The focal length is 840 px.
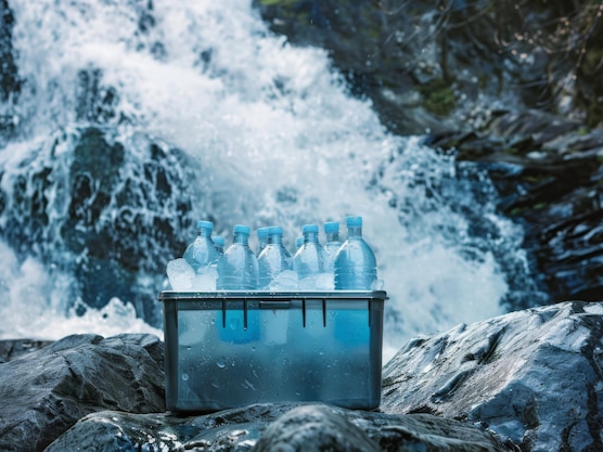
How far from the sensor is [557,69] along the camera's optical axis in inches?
481

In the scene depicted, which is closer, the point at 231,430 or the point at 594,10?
the point at 231,430

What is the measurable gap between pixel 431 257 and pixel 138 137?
3.59 m

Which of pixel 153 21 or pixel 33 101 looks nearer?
pixel 33 101

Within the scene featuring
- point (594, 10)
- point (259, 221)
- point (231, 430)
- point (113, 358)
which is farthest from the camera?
point (594, 10)

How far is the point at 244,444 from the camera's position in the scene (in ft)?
7.94

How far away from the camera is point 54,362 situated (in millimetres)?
3450

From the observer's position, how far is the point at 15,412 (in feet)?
10.0

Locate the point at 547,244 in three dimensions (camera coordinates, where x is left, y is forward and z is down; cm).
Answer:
(-274, 944, 21)

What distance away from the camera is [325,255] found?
3.28m

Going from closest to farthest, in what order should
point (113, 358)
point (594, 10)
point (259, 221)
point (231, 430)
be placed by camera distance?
1. point (231, 430)
2. point (113, 358)
3. point (259, 221)
4. point (594, 10)

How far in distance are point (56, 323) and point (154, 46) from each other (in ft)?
18.3

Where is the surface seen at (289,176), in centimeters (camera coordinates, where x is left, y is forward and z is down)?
(15, 996, -59)

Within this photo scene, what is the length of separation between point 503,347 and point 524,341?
139mm

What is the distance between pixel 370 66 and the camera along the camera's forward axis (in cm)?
1256

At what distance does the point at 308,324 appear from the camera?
297 cm

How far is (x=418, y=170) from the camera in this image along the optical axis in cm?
1036

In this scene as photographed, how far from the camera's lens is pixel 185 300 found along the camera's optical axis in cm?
295

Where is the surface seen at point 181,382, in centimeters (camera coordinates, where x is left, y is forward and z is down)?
(42, 297, 55)

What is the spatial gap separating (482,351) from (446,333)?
506 millimetres

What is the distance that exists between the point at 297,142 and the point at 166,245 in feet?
7.79

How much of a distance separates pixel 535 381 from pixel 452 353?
69 cm

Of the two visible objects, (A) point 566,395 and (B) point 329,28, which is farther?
(B) point 329,28
